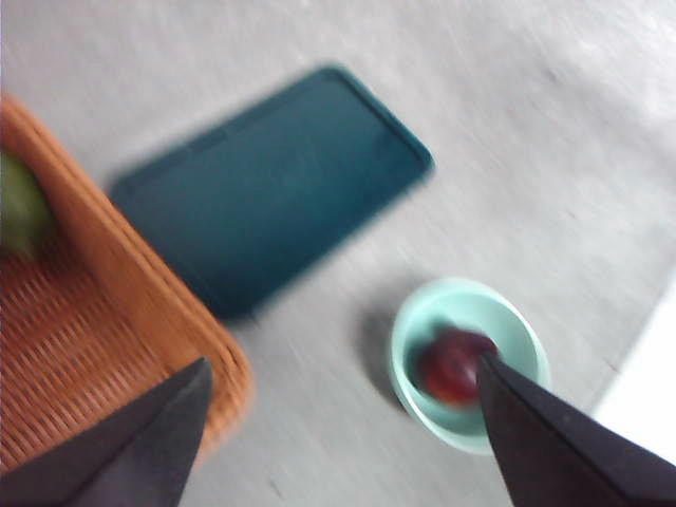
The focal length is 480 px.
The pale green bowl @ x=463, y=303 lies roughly 29 centimeters from the fingertips.
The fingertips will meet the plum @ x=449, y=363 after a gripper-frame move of 7 centimeters right, 12 centimeters down and 19 centimeters forward.
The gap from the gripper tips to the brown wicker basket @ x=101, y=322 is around 28 centimeters.
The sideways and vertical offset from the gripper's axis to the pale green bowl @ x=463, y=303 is 10 centimeters right and 11 centimeters down.
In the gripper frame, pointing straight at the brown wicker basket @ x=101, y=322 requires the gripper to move down.
